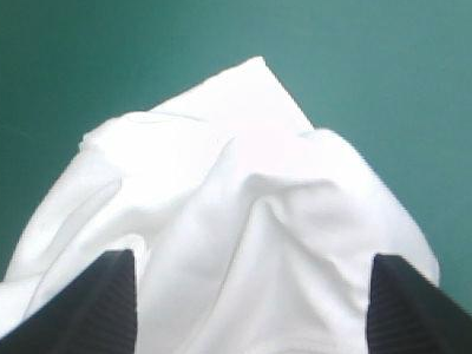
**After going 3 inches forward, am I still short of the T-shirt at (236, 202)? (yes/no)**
No

